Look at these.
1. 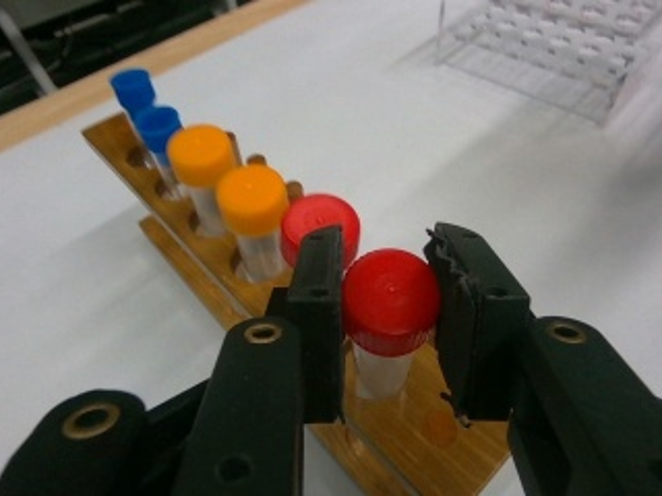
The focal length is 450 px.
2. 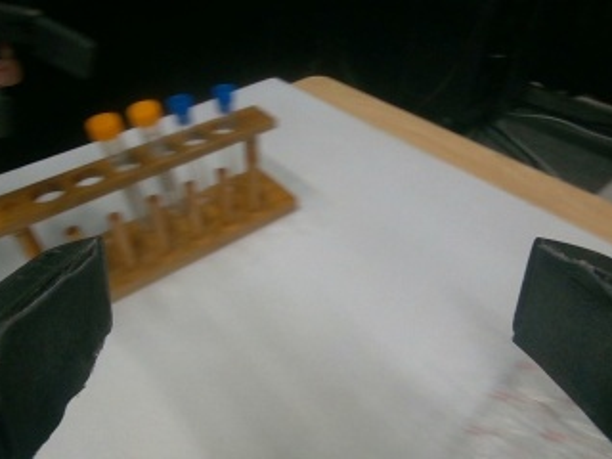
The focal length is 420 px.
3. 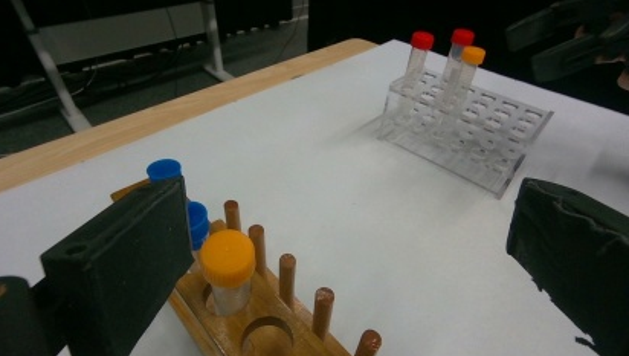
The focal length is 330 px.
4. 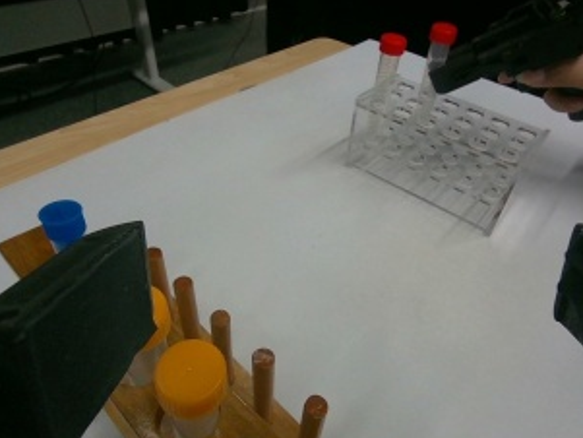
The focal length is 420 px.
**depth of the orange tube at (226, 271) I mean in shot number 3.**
12.3 cm.

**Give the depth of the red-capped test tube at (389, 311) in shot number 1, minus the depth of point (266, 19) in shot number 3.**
-240.9 cm.

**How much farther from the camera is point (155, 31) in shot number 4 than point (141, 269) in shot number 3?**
224.1 cm.

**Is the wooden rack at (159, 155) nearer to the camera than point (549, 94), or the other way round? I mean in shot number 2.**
The wooden rack at (159, 155).

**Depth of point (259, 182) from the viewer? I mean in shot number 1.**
13.7 cm.

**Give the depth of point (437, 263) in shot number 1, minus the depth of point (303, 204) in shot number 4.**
-28.7 cm.

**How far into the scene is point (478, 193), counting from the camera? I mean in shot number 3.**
34.5 cm.

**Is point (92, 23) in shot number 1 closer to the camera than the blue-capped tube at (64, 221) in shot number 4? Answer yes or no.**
No.

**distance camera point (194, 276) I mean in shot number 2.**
34.2 cm.

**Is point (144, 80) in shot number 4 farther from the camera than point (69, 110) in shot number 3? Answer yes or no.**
Yes.

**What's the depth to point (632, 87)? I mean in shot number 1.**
35.2 cm.

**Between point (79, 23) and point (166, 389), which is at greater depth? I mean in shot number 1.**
Point (79, 23).

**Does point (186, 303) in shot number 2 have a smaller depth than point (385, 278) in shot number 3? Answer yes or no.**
No.

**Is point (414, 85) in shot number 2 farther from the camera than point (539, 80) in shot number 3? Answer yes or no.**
Yes.

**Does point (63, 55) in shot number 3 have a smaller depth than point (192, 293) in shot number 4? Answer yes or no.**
No.

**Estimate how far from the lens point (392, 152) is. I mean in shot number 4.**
38.4 cm.

